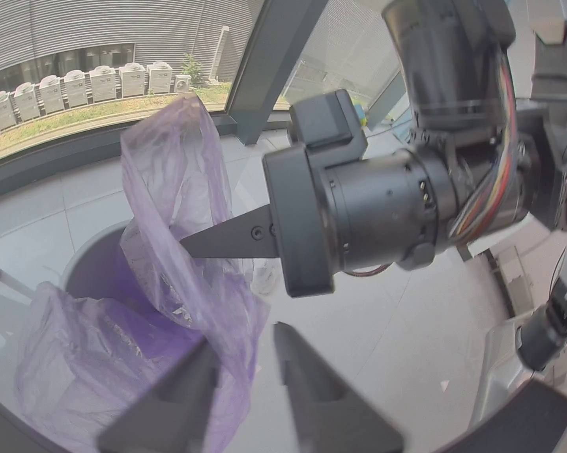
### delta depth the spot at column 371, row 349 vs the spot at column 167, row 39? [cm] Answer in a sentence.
The spot at column 371, row 349 is 21.4 cm farther back.

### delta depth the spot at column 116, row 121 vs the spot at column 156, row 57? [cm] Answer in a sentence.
The spot at column 116, row 121 is 6.2 cm farther back.

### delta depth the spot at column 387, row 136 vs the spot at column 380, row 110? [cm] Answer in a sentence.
The spot at column 387, row 136 is 37.7 cm farther back.

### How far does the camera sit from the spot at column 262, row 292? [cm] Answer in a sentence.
It's about 50.0 cm away.

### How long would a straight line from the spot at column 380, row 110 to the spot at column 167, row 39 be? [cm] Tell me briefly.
approx 177.0 cm

